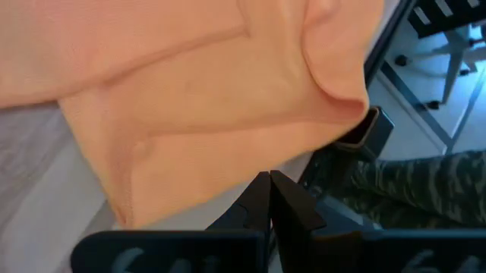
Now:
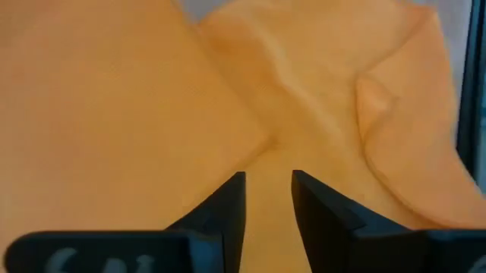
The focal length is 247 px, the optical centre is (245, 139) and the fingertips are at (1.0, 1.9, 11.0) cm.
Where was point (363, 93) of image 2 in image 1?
out of view
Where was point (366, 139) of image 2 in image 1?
[307, 27]
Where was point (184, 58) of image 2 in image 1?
out of view
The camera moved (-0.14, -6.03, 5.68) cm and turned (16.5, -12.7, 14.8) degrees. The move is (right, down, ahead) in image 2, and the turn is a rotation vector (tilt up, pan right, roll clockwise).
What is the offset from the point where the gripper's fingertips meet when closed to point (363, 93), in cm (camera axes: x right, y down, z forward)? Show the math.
Same point in image 1: out of view, so can't triangulate
Estimated depth ~ 21.1 cm
Right of the camera = (x - centre x) * depth / focal length = (363 - 245) * 21.1 / 247 = 10.1 cm
Down from the camera = (y - centre y) * depth / focal length = (93 - 139) * 21.1 / 247 = -3.9 cm
Offset = (right, down, depth) - fingertips = (10.1, -3.9, 21.1) - (1.0, 1.9, 11.0) = (9.1, -5.8, 10.1) cm
Would closing now pinch that exact spot? no
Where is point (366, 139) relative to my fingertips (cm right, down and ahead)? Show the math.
Same point in image 1: (307, 27)
Lens distortion: small
Without the rotation = (307, 27) rotated by (-16.5, 12.7, -14.8) degrees = (338, 81)
Parallax in y = 81 - 139 = -58 px
Pixels from centre = 81 - 139 = -58 px
Depth = (focal length * move down - pixels from centre * move ahead) / parallax = (247 * (-6.03) - (-58) * 5.68) / (-58) = (-1489.41 - (-329.44)) / (-58) = -1159.97 / (-58) = 20.0 cm
Right of the camera = (x - centre x) * depth / focal length = (366 - 245) * 20.0 / 247 = 9.8 cm
Down from the camera = (y - centre y) * depth / focal length = (139 - 139) * 20.0 / 247 = 0.0 cm
Offset = (right, down, depth) - fingertips = (9.8, 0.0, 20.0) - (1.0, 1.9, 11.0) = (8.8, -1.9, 9.0) cm
Would closing now pinch that exact spot? no
